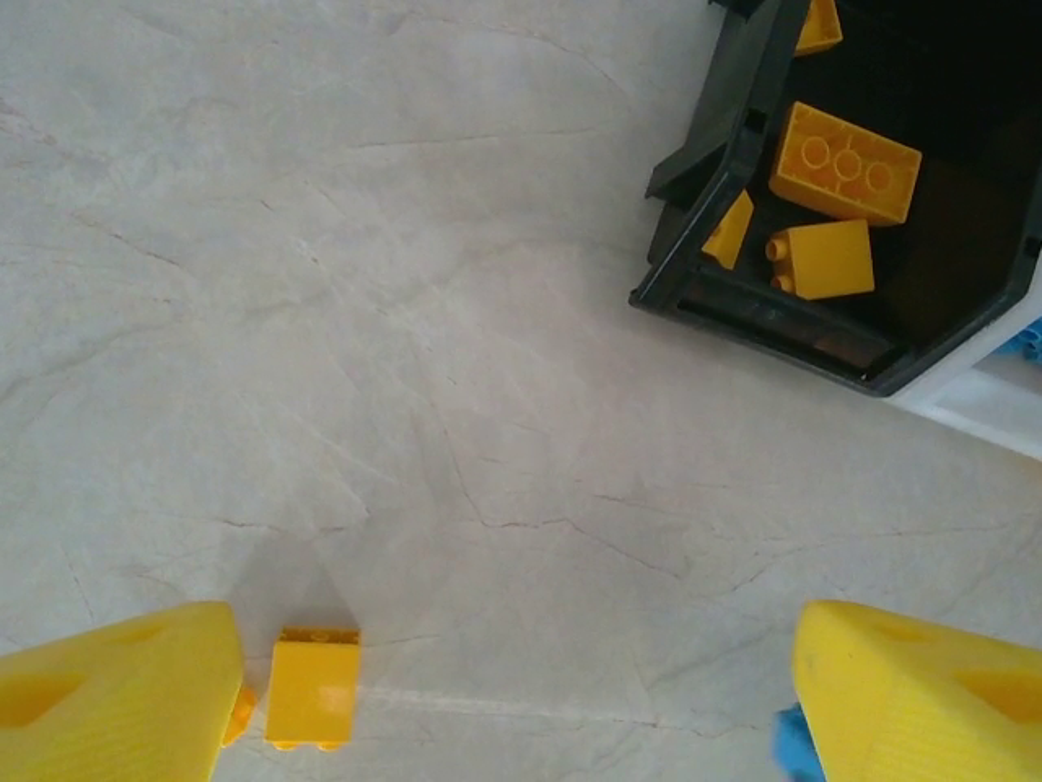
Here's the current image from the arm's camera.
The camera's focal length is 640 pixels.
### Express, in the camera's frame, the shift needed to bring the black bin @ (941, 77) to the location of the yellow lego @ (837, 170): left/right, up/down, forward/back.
Left 5.4 centimeters; down 4.7 centimeters; back 1.6 centimeters.

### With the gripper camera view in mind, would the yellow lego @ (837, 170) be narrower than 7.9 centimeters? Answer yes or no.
Yes.

